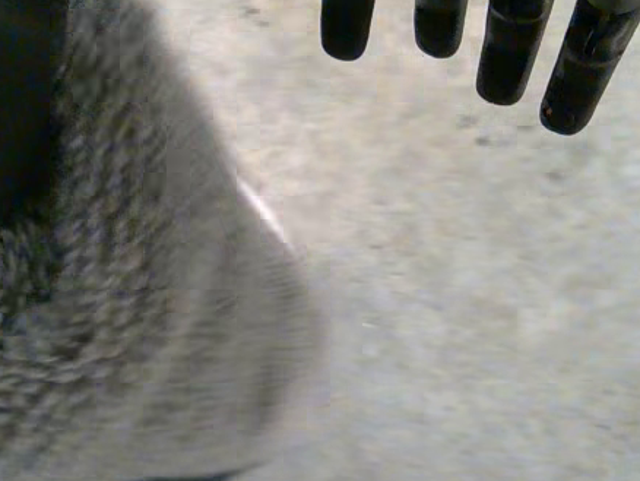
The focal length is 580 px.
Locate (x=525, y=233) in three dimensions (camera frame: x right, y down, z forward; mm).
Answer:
(197, -7, 550)

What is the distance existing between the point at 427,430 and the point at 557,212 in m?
0.27

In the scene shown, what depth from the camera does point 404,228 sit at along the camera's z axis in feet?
1.88

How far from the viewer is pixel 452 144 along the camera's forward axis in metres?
0.55

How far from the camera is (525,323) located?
569mm

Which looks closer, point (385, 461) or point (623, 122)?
point (623, 122)

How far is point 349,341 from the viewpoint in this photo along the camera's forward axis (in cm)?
61.0

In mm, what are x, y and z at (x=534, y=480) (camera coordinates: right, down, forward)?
(230, 257, 603)

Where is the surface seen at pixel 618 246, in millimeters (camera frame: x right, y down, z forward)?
(281, 5, 536)

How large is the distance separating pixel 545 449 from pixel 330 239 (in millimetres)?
316

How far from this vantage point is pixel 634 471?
0.58 metres

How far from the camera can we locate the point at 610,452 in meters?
0.58

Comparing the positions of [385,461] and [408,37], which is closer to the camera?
[408,37]

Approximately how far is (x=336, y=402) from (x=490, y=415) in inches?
6.45

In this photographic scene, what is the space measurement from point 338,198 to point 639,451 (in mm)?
402

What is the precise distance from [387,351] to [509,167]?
223mm

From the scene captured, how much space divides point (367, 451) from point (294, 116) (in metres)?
0.37

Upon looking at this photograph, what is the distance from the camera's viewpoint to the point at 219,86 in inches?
22.74

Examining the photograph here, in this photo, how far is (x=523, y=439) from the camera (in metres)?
0.59

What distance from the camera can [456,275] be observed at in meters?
0.57
